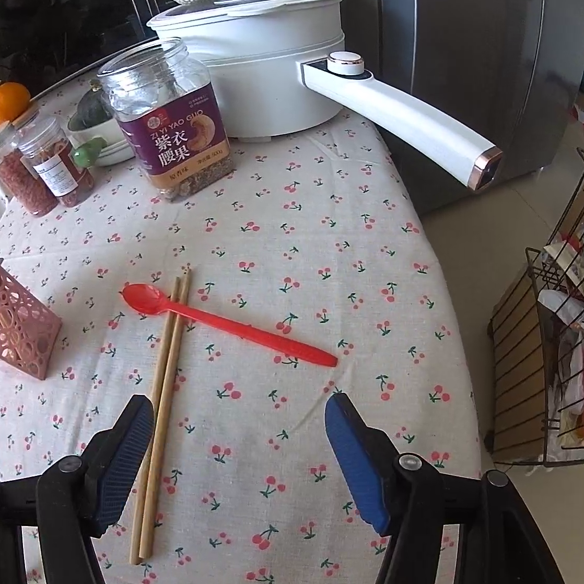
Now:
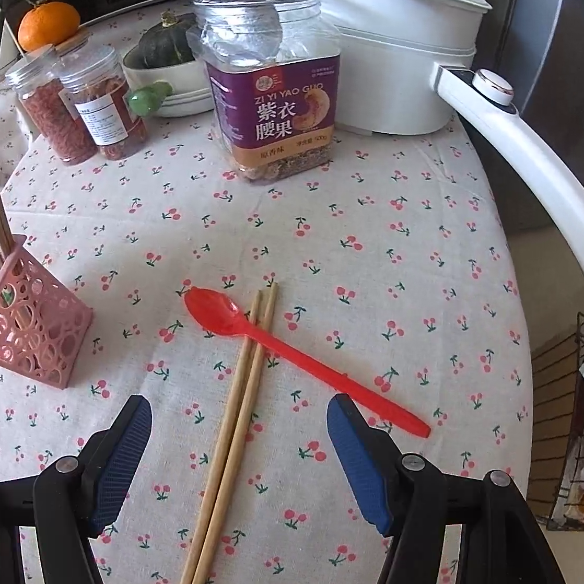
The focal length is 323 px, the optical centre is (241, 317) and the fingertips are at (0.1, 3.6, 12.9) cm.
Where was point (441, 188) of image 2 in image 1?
[333, 165]
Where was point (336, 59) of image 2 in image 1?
[207, 87]
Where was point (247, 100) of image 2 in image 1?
[145, 138]
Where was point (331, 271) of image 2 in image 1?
[233, 252]
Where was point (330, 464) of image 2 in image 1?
[246, 401]
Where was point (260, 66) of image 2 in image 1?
[148, 110]
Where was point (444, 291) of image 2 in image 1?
[337, 245]
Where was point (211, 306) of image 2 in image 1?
[142, 296]
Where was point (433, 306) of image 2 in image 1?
[327, 259]
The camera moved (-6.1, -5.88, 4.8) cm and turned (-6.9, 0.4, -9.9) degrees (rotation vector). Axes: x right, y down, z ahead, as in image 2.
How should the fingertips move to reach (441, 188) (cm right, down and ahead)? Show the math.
Same point in image 1: (333, 165)
Lens distortion: too large to triangulate
Depth by eye: about 24.2 cm
Right of the camera: about 18.8 cm
Down from the camera: about -12.1 cm
From the fingertips = (right, down, depth) - fingertips = (18.8, -12.1, 24.2) - (0.1, 3.6, 12.9) = (18.7, -15.7, 11.3) cm
If I closed now, would that point be between the fingertips? no
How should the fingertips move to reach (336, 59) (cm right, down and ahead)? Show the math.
Same point in image 1: (207, 87)
Lens distortion: too large to triangulate
Depth by eye: about 16.5 cm
Right of the camera: about 6.7 cm
Down from the camera: about -18.2 cm
From the fingertips = (right, down, depth) - fingertips = (6.7, -18.2, 16.5) - (0.1, 3.6, 12.9) = (6.6, -21.8, 3.6) cm
If I closed now, would that point be between the fingertips? no
